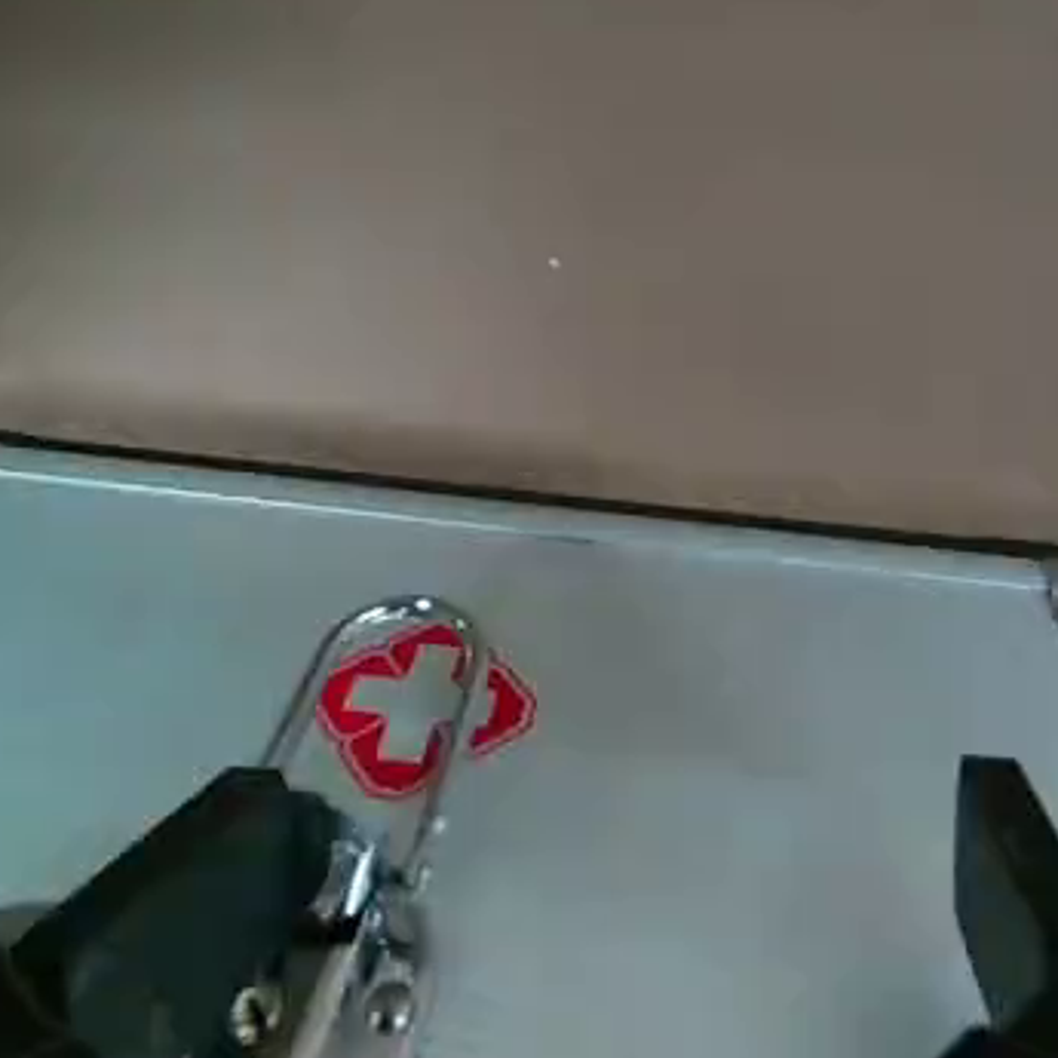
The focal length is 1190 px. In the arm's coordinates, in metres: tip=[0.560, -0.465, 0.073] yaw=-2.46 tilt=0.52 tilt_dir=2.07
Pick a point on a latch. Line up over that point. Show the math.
Latch: pixel (366, 893)
Where the gripper would land: (687, 438)
Error right in the picture ≈ -0.029 m
Error up in the picture ≈ -0.001 m
Picture right, in the arm's axes = (cos(yaw), sin(yaw)) = (cos(-2.46), sin(-2.46)) = (-0.777, -0.630)
Picture up, in the arm's axes = (-sin(yaw), cos(yaw)) = (0.630, -0.777)
Move = error right × picture right + error up × picture up = -0.029 × (-0.777, -0.630) + (-0.001) × (0.630, -0.777) = (0.022, 0.019) m
Target = tip + move = (0.560, -0.465) + (0.022, 0.019) = (0.582, -0.446) m
Distance to move = √(0.022² + 0.019²) = 0.029 m
Lined up to begin with (within 0.02 m)? 0.029 ≥ 0.02, so no
